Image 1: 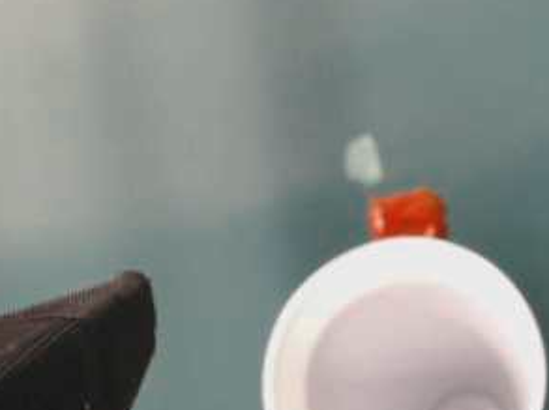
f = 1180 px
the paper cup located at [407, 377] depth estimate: 37.0 centimeters
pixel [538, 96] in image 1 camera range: 41.8 centimeters
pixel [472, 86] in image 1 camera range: 42.3 centimeters
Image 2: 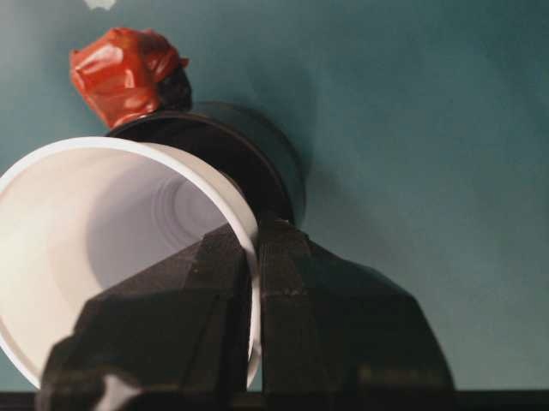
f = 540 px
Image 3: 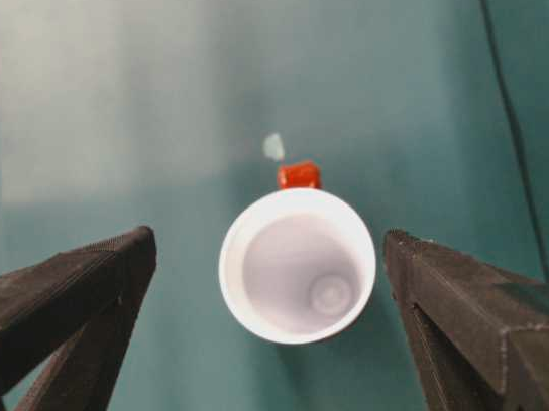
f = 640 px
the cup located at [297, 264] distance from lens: 36.7 centimeters
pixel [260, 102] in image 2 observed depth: 21.5 centimeters
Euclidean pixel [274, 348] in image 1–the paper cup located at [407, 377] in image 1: 6.1 centimeters
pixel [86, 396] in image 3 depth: 9.5 centimeters
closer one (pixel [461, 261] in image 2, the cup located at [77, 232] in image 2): the cup located at [77, 232] in image 2
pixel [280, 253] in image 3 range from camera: 35.5 centimeters
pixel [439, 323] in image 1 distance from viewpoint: 35.7 centimeters
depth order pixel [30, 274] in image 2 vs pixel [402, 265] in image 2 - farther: pixel [402, 265] in image 2
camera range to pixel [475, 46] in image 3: 42.3 centimeters
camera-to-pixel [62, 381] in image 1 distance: 9.8 centimeters
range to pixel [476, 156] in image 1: 41.6 centimeters
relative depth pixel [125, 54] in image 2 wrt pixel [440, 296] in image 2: -8.2 centimeters
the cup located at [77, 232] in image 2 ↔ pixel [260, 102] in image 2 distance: 9.5 centimeters
